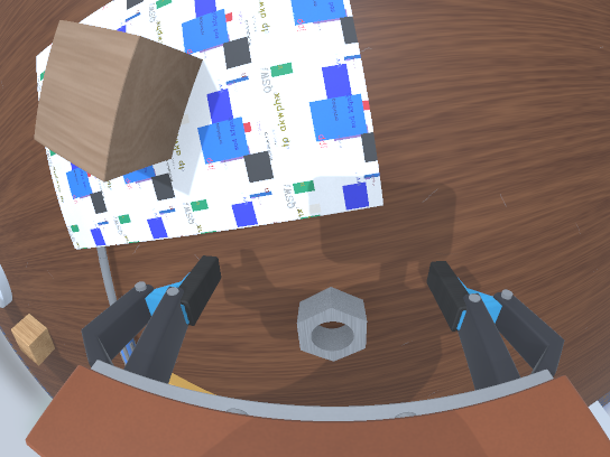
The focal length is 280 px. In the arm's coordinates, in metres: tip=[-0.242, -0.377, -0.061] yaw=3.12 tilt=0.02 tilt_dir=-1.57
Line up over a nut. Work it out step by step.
Nut: at (332, 338)
Going straight down, the gripper lands at: (324, 239)
Gap right in the picture ≈ 0.006 m
Gap up in the picture ≈ -0.065 m
Picture right, in the arm's axes = (cos(yaw), sin(yaw)) = (cos(3.12), sin(3.12)) = (-1.000, 0.022)
Picture up, in the arm's axes = (-sin(yaw), cos(yaw)) = (-0.022, -1.000)
Move = gap right × picture right + gap up × picture up = 0.006 × (-1.000, 0.022) + (-0.065) × (-0.022, -1.000) = (-0.005, 0.065) m
Target = tip + move = (-0.242, -0.377) + (-0.005, 0.065) = (-0.247, -0.312) m
Distance to move = √((-0.005)² + 0.065²) = 0.065 m
Lined up to begin with (within 0.02 m)? 0.065 ≥ 0.02, so no
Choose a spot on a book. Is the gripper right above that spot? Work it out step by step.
Book: at (245, 102)
Going straight down, the gripper lands at: (324, 239)
Gap right in the picture ≈ -0.037 m
Gap up in the picture ≈ 0.071 m
Picture right, in the arm's axes = (cos(yaw), sin(yaw)) = (cos(3.12), sin(3.12)) = (-1.000, 0.022)
Picture up, in the arm's axes = (-sin(yaw), cos(yaw)) = (-0.022, -1.000)
Move = gap right × picture right + gap up × picture up = -0.037 × (-1.000, 0.022) + 0.071 × (-0.022, -1.000) = (0.035, -0.072) m
Target = tip + move = (-0.242, -0.377) + (0.035, -0.072) = (-0.207, -0.449) m
Distance to move = √(0.035² + (-0.072)²) = 0.080 m
Lined up (within 0.02 m)? 0.080 ≥ 0.02, so no
